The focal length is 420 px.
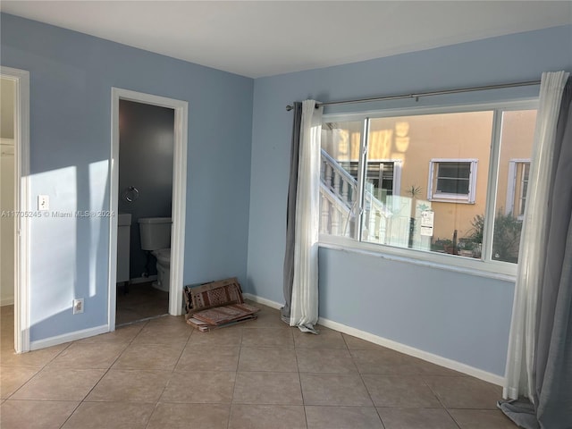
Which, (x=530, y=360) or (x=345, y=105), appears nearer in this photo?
(x=530, y=360)

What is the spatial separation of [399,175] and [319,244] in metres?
0.96

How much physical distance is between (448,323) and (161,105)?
9.70 ft

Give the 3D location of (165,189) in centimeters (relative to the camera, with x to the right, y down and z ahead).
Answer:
(-149, -32, 517)

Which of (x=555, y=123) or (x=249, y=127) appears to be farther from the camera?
(x=249, y=127)

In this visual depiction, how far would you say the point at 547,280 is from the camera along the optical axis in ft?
7.95

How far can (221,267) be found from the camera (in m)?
4.32

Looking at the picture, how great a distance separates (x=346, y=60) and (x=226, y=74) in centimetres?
125

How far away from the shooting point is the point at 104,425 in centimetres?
222

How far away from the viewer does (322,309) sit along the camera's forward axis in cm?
388

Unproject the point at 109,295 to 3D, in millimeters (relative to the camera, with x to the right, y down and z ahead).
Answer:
(-1457, 668, 3439)

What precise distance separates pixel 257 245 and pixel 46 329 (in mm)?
2076

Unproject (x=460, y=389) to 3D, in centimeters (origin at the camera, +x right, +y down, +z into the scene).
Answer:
(117, 117, 279)

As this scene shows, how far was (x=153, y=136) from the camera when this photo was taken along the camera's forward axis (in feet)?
16.4

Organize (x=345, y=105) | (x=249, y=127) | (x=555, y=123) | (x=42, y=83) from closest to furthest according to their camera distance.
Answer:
(x=555, y=123) < (x=42, y=83) < (x=345, y=105) < (x=249, y=127)

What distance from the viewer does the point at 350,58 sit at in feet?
11.4

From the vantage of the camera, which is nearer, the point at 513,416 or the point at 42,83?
the point at 513,416

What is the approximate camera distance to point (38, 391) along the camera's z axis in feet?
8.27

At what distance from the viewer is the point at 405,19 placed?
8.50 ft

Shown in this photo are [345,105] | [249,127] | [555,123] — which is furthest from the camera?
[249,127]

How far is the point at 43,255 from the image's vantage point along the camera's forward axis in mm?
3029

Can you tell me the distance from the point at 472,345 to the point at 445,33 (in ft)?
7.13

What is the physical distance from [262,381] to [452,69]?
2569 millimetres
